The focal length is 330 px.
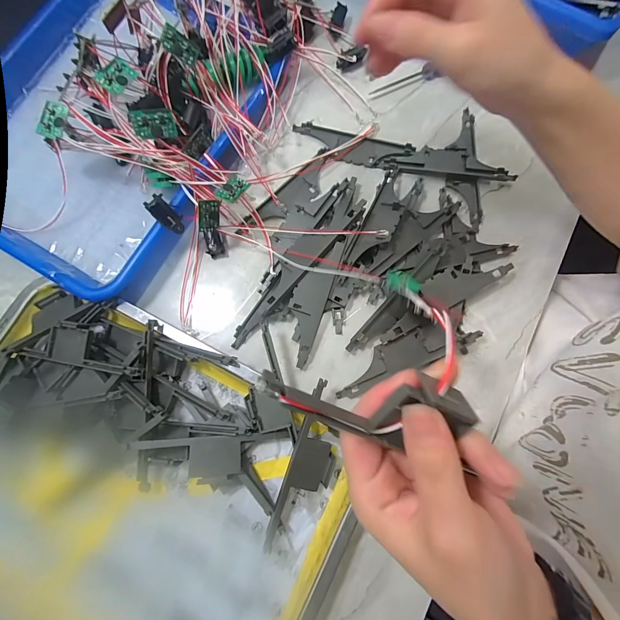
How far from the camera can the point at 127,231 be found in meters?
0.32

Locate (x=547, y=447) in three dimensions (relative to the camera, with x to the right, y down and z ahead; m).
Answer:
(0.160, 0.093, 0.220)

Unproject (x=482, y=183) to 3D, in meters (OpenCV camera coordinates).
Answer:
(0.176, -0.130, 0.334)

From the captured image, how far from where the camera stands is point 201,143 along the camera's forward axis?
27.3 cm

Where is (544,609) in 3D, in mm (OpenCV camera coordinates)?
(109, 139, 151)

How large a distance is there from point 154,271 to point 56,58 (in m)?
0.27

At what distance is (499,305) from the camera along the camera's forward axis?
12.36 inches

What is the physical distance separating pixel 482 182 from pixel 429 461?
308mm

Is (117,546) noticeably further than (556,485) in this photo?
Yes

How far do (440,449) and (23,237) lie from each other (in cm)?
39.5

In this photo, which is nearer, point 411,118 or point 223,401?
point 223,401

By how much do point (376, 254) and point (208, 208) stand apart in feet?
0.52

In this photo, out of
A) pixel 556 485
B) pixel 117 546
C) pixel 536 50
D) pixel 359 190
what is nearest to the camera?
pixel 536 50

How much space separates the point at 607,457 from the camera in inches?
7.09

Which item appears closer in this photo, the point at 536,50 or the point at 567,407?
the point at 536,50

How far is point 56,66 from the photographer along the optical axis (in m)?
0.36

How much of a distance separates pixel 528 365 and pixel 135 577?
14.62 inches

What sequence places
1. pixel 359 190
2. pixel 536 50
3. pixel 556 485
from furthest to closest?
pixel 359 190 > pixel 556 485 > pixel 536 50

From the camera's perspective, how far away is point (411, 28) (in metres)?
0.19

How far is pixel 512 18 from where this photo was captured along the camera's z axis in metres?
0.18

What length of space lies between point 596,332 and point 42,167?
1.652 feet

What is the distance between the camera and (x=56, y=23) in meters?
0.34

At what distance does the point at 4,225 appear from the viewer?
0.32 metres
